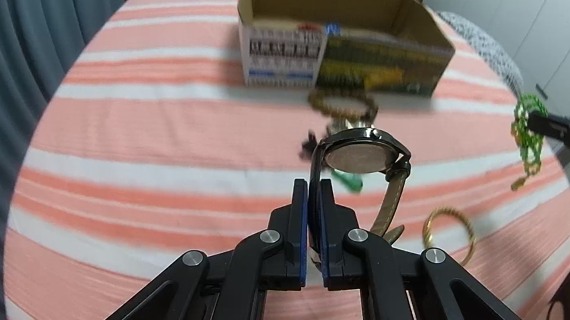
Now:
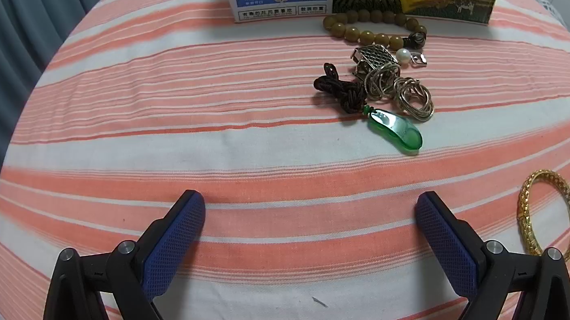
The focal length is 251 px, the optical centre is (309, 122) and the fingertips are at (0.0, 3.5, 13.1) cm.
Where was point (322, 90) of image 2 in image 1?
[305, 149]
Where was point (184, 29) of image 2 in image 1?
[205, 82]
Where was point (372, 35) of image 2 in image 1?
[340, 111]
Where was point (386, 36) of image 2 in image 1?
[349, 111]
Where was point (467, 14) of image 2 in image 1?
[414, 92]
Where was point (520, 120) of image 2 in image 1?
[436, 172]
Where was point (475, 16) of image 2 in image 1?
[421, 92]
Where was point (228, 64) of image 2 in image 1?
[243, 120]
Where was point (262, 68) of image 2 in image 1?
[266, 127]
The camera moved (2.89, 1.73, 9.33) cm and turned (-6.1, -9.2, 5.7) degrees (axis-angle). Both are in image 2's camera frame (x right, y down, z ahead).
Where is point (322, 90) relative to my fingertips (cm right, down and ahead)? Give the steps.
Same point in image 1: (305, 149)
Lens distortion: small
With the camera's turn undone = (305, 149) rotated by (6.1, 9.2, -5.7) degrees = (347, 121)
Parallax in y = 121 - 90 = 31 px
Pixels from centre = 121 - 122 = -1 px
Depth = (focal length × move down - pixels from centre × move ahead) / parallax = (251 × 1.73 - (-1) × 9.33) / 31 = (434.23 - (-9.33)) / 31 = 443.56 / 31 = 14.3 cm
Right of the camera = (x - centre x) × depth / focal length = (322 - 309) × 14.3 / 251 = 0.7 cm
Down from the camera = (y - centre y) × depth / focal length = (90 - 122) × 14.3 / 251 = -1.8 cm
Offset = (right, down, depth) - fingertips = (0.7, -1.8, 14.3) - (0.0, 3.5, 13.1) = (0.7, -5.3, 1.2) cm
Is that point where the fingertips would close? no
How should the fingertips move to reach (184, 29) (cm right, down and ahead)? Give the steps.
Same point in image 1: (205, 82)
Lens distortion: too large to triangulate
Depth by eye ≈ 19.8 cm
Right of the camera ≈ -11.5 cm
Down from the camera ≈ -8.6 cm
Offset = (right, down, depth) - fingertips = (-11.5, -8.6, 19.8) - (0.0, 3.5, 13.1) = (-11.5, -12.1, 6.7) cm
Is that point where the fingertips would close? no
